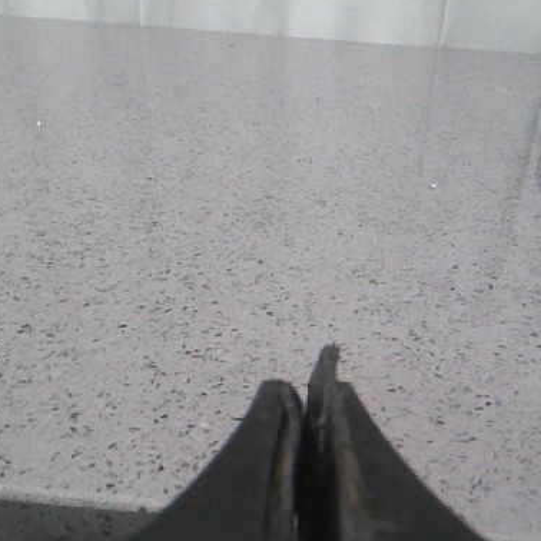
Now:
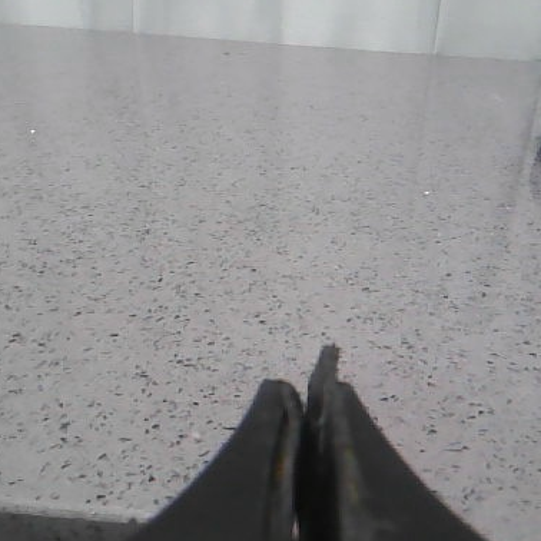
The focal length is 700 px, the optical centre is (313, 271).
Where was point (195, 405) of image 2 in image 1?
[203, 396]
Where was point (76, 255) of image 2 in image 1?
[84, 247]
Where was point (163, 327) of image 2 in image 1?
[171, 318]
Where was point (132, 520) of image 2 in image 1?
[141, 509]
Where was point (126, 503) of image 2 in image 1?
[136, 492]
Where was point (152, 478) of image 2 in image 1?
[161, 468]
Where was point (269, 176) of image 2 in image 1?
[275, 169]
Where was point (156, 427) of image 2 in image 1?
[165, 417]
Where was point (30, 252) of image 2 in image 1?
[38, 244]
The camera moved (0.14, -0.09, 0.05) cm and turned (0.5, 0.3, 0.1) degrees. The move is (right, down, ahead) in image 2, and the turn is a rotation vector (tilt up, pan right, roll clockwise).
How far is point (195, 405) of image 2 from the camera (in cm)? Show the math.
In image 1: (203, 396)
Lens distortion: small
Corrected for the turn = (203, 396) rotated by (-0.5, -0.3, -0.1) degrees = (199, 403)
Shift in x = 199 - 195 = 4 px, too small to triangulate
Depth by eye ~ 22.4 cm
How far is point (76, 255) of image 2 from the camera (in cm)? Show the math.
In image 1: (84, 247)
Lens distortion: small
Corrected for the turn = (84, 247) rotated by (-0.5, -0.3, -0.1) degrees = (80, 253)
Shift in x = 80 - 76 = 4 px, too small to triangulate
Depth by eye ~ 30.9 cm
